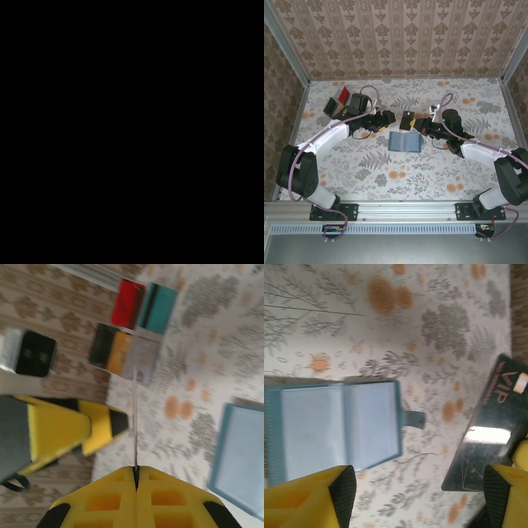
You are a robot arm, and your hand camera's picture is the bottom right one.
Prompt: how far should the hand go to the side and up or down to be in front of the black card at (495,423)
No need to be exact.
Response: Right: 5 centimeters, then up: 0 centimeters

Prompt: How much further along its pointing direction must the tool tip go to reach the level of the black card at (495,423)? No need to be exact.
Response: 4 centimeters

